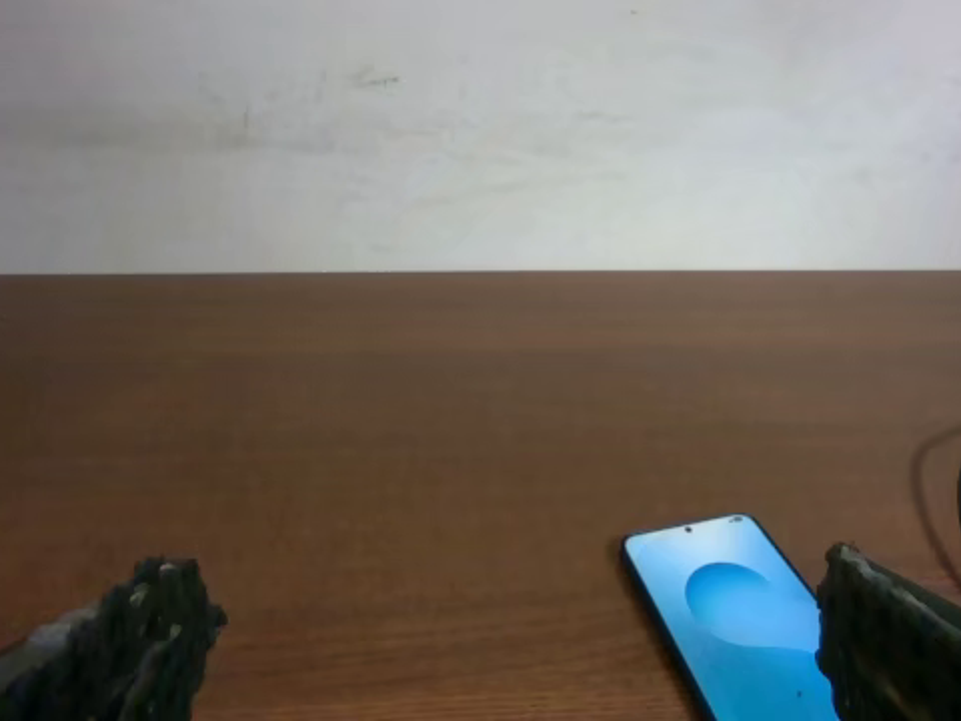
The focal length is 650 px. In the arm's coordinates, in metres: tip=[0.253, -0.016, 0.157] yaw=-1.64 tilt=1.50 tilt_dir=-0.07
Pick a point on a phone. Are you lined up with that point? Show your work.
Phone: at (729, 597)
Where the gripper would land, going straight down: below the image
Gap right in the image ≈ 0.104 m
Gap up in the image ≈ 0.138 m
Image right, in the arm's axes = (cos(yaw), sin(yaw)) = (cos(-1.64), sin(-1.64)) = (-0.069, -0.998)
Image up, in the arm's axes = (-sin(yaw), cos(yaw)) = (0.998, -0.069)
Move = gap right × image right + gap up × image up = 0.104 × (-0.069, -0.998) + 0.138 × (0.998, -0.069) = (0.131, -0.113) m
New position = tip + move = (0.253, -0.016) + (0.131, -0.113) = (0.384, -0.129) m
Length of the move = √(0.131² + (-0.113)²) = 0.173 m
Lined up (within 0.02 m)? 0.173 ≥ 0.02, so no
